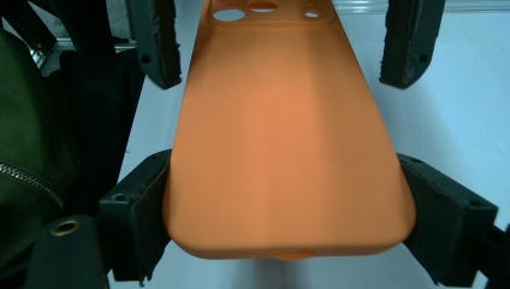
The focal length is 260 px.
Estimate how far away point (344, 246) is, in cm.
6.7
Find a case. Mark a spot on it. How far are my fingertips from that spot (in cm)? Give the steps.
Where the fingertips would meet: at (275, 159), depth ≈ 11.2 cm
Case: at (283, 139), depth ≈ 8.6 cm
Forward = object depth − fingertip depth = 8.6 − 11.2 = -2.6 cm
Right of the fingertips ≈ 0.0 cm
Down from the fingertips ≈ -0.8 cm
Total distance = √(forward² + right² + down²) = √((-2.6)² + 0.0² + (-0.8)²) = 2.7 cm
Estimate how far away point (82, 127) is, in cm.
27.5
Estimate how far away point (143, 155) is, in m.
0.172
